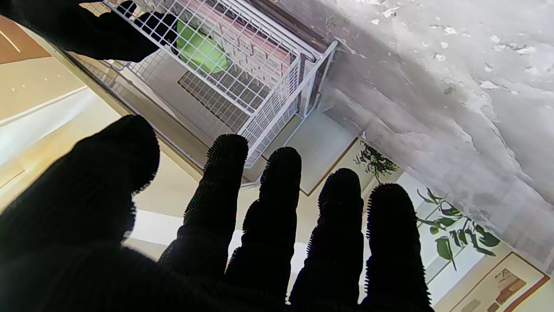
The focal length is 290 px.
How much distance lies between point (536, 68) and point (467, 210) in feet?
1.123

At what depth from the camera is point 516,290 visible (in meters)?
0.497

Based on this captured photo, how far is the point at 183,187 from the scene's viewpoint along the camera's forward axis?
1.718ft

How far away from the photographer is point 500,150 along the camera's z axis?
25.2 cm

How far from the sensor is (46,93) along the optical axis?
1.952 feet

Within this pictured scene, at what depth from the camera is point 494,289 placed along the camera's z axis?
0.504 metres

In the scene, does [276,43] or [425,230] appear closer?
[276,43]

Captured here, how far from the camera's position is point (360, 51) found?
10.30 inches

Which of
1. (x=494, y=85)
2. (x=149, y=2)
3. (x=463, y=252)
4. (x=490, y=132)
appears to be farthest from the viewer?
(x=463, y=252)

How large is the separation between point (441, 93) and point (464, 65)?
45 mm

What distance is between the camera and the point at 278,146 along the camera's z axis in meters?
0.525

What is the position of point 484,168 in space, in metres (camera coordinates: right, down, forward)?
(0.201, 0.012, 0.299)

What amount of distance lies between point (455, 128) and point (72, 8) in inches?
14.25

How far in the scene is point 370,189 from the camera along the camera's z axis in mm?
534

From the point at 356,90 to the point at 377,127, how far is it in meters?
0.086

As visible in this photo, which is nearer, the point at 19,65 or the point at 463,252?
the point at 463,252

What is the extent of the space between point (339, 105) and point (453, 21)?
0.836 feet

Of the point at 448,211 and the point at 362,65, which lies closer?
the point at 362,65

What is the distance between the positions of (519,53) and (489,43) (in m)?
0.015

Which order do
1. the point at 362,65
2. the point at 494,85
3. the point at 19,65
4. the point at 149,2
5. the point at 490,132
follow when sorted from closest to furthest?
the point at 494,85, the point at 490,132, the point at 362,65, the point at 149,2, the point at 19,65

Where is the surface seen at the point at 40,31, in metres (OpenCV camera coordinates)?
(-0.212, -0.112, 0.235)

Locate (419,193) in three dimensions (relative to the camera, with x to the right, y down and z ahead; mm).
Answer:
(255, 68, 543)

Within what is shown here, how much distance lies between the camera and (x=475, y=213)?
17.15 inches
